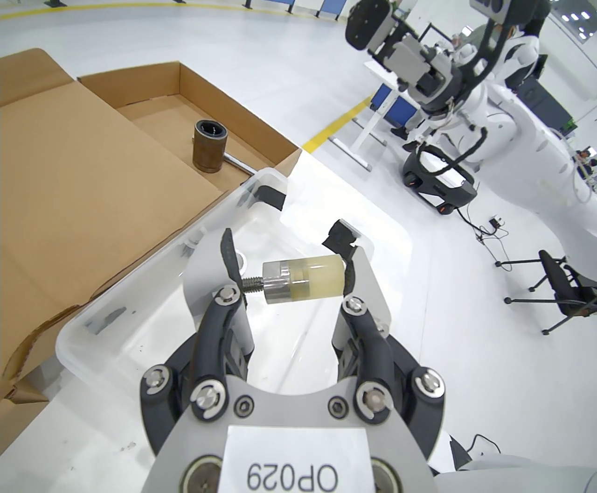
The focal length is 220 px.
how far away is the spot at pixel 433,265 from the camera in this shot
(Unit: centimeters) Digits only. 166.3
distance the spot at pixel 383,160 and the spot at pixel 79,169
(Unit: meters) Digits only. 2.441
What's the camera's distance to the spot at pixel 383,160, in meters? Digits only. 2.218
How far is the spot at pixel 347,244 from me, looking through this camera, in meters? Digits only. 0.332
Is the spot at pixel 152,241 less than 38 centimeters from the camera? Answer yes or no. yes
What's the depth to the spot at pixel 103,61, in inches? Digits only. 54.5
